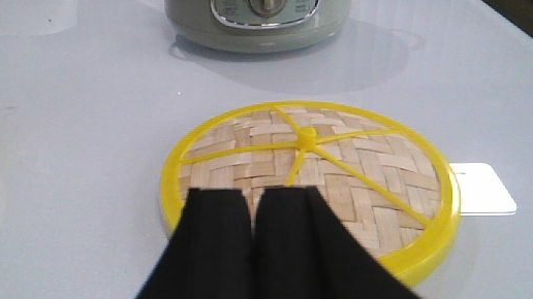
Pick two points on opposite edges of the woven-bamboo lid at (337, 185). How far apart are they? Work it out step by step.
Physical span ≈ 21.3 cm
Endpoints: (175, 147), (459, 214)
Span in the image = √((459 - 175)² + (214 - 147)²) = 292 px
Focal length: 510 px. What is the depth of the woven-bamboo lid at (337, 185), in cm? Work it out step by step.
Depth = focal length · physical span / span in the image = 510 · 21.3 / 292 = 37.2 cm
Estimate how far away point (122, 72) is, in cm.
58.5
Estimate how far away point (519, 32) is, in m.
0.676
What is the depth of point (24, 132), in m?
0.473
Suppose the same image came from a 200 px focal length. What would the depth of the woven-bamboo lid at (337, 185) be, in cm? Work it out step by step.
Depth = focal length · physical span / span in the image = 200 · 21.3 / 292 = 14.6 cm
